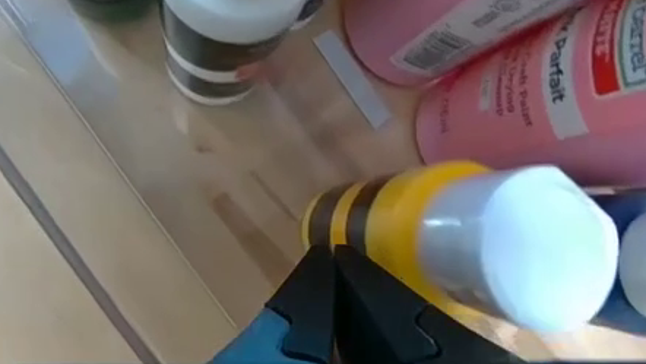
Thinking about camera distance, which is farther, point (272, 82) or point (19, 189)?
point (272, 82)

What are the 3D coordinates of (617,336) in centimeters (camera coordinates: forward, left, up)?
(20.6, -12.3, -6.5)

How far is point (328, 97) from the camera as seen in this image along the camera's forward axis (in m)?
0.176

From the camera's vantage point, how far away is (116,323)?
15.1 centimetres

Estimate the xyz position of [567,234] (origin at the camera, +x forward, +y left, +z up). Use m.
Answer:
(0.081, -0.041, -0.009)

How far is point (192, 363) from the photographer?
157 millimetres

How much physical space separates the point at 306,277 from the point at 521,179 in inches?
1.60

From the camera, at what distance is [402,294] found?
0.078m

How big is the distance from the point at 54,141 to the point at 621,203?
0.163 meters

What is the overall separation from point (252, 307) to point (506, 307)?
102 millimetres

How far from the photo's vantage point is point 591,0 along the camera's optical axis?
0.109 metres

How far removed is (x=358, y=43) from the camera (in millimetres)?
169

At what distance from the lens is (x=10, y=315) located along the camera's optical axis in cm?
14.2

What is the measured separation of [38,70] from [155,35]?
0.040 metres

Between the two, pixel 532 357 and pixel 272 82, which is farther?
pixel 532 357

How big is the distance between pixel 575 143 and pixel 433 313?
6.7 cm

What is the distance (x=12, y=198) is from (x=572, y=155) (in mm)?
162

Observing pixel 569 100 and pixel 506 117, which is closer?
pixel 569 100

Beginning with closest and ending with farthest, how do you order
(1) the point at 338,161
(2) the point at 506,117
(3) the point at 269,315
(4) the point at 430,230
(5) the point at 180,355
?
(3) the point at 269,315, (4) the point at 430,230, (2) the point at 506,117, (5) the point at 180,355, (1) the point at 338,161

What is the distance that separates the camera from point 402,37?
0.485ft

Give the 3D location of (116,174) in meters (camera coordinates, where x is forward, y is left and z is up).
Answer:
(0.154, 0.069, 0.002)

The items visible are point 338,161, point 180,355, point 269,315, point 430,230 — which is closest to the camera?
point 269,315

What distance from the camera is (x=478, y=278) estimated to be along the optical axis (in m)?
0.082
